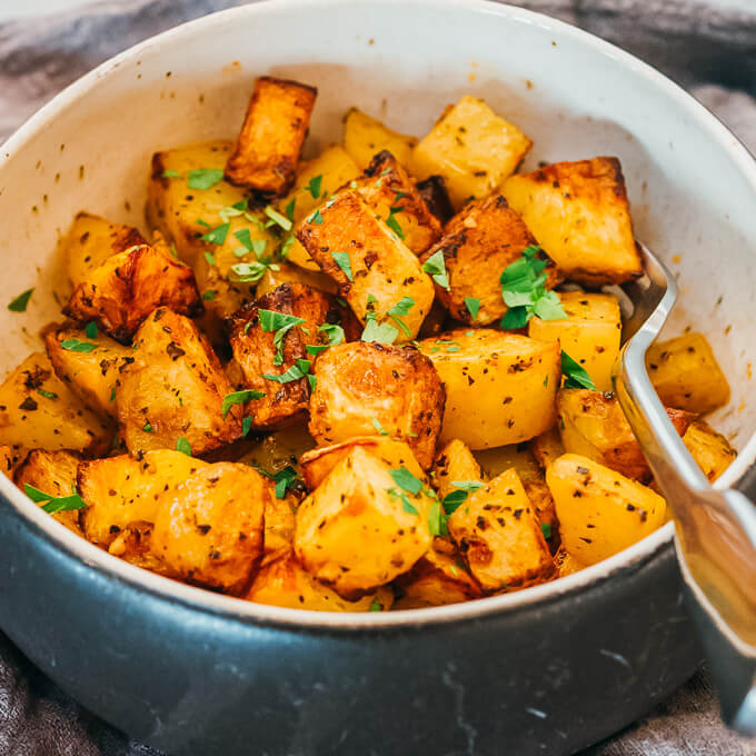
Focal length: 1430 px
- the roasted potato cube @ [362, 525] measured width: 2cm
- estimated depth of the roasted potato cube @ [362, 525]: 23cm
